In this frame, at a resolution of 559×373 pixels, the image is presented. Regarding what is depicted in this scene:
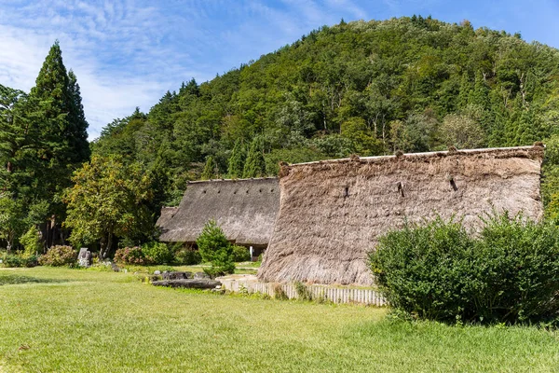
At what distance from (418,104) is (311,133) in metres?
16.8

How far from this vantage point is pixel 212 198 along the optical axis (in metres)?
32.5

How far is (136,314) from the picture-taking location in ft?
28.4

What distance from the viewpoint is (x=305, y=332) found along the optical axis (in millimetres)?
7238

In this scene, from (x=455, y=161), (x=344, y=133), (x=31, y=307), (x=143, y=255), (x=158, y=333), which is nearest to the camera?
(x=158, y=333)

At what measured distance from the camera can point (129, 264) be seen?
957 inches

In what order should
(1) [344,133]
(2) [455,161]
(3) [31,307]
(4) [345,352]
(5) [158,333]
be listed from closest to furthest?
(4) [345,352], (5) [158,333], (3) [31,307], (2) [455,161], (1) [344,133]

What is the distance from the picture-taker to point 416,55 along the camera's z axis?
76.1 metres

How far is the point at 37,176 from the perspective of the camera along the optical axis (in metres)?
30.6

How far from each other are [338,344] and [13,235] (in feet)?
89.4

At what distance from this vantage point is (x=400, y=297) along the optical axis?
796 cm

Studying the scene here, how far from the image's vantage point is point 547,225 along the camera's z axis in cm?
803

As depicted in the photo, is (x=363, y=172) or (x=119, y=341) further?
(x=363, y=172)

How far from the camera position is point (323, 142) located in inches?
1922

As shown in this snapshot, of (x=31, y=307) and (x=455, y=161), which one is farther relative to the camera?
(x=455, y=161)

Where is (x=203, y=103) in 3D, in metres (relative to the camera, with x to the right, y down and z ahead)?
(-14.83, -16.10, 78.00)

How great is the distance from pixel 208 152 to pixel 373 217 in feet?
157

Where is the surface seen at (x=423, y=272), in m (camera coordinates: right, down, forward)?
(2.71, 1.62, 7.52)

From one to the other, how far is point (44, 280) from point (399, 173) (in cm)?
1437

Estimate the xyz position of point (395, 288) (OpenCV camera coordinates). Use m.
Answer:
(2.30, 2.03, 7.94)

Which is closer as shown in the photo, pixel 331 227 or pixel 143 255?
pixel 331 227

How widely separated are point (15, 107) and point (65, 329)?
2852 cm

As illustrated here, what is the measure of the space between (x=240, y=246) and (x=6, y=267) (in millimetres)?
13581
